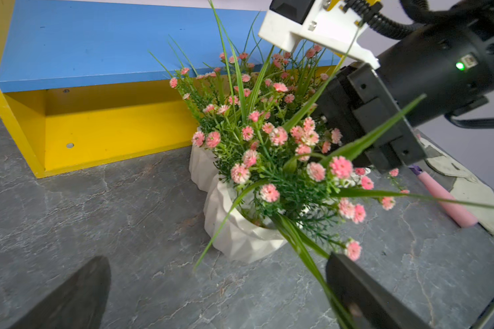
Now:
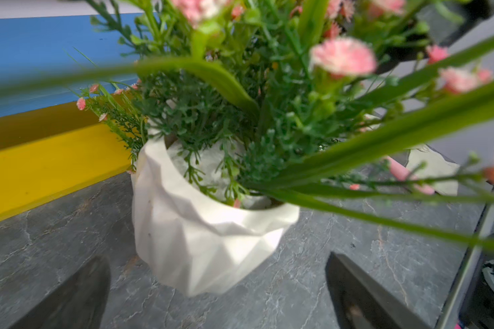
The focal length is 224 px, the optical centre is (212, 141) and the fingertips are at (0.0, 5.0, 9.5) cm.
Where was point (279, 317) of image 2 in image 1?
[308, 297]
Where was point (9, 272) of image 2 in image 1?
[92, 209]
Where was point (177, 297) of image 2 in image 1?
[222, 259]
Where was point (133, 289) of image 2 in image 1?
[186, 244]
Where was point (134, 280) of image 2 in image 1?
[187, 237]
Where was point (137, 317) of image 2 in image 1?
[188, 266]
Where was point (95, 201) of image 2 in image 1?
[157, 167]
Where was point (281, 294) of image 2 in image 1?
[311, 278]
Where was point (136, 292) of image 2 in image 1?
[188, 247]
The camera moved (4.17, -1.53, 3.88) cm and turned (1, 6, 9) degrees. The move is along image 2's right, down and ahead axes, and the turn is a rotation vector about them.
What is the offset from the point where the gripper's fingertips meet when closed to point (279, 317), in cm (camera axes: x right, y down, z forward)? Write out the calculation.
Match in image 1: (308, 297)
Lens distortion: small
Corrected for the turn = (308, 297) rotated by (-1, -6, -9) degrees = (305, 281)
Parallax in y = 281 − 317 = -36 px
Pixels from centre = 281 − 141 = 140 px
Depth = (focal length × move down − pixels from centre × move ahead) / parallax = (224 × (-1.53) − 140 × 3.88) / (-36) = (-342.72 − 543.2) / (-36) = -885.92 / (-36) = 24.6 cm
Right of the camera ≈ 7.4 cm
Down from the camera ≈ 18.1 cm
From the fingertips = (right, down, depth) − fingertips = (7.4, 18.1, 24.6) − (0.0, 5.0, 9.5) = (7.4, 13.1, 15.1) cm
Is that point where the fingertips would close? no
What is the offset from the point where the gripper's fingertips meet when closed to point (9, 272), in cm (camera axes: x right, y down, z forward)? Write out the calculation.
Match in image 1: (92, 209)
Lens distortion: small
Corrected for the turn = (92, 209) rotated by (-1, -6, -9) degrees = (73, 239)
Parallax in x = 73 − 9 = 64 px
Pixels from centre = 73 − 212 = -139 px
Depth = (focal length × move right − pixels from centre × move ahead) / parallax = (224 × 4.17 − (-139) × 3.88) / 64 = (934.08 − (-539.32)) / 64 = 1473.4 / 64 = 23.0 cm
Right of the camera ≈ -20.9 cm
Down from the camera ≈ 12.7 cm
From the fingertips = (right, down, depth) − fingertips = (-20.9, 12.7, 23.0) − (0.0, 5.0, 9.5) = (-20.9, 7.7, 13.5) cm
Is that point where the fingertips would close? no
